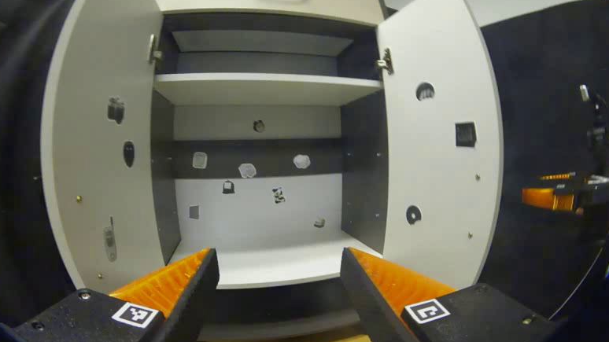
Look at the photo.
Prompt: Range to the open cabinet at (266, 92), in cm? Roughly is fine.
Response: 51

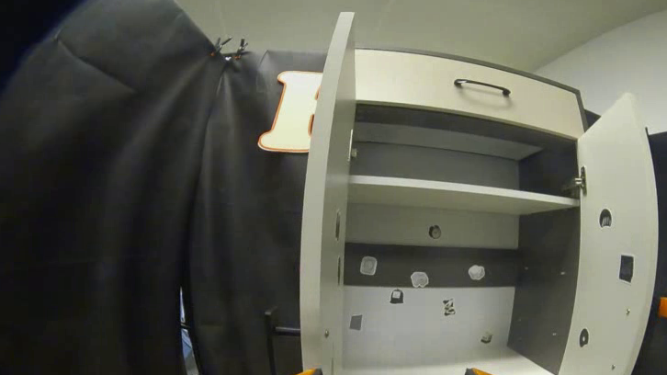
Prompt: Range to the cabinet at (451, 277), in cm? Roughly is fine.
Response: 65

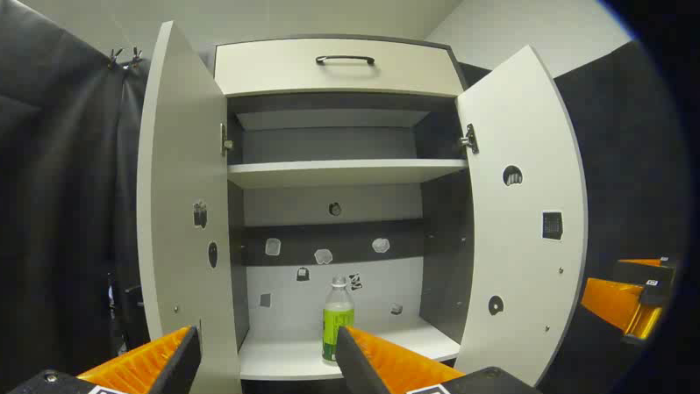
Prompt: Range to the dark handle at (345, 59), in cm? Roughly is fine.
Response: 49

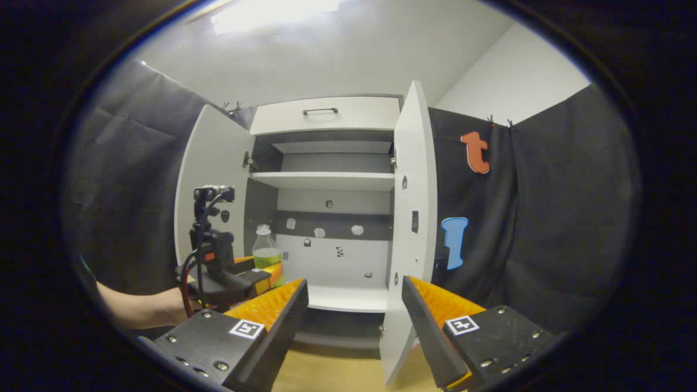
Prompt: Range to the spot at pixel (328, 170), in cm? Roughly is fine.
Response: 76

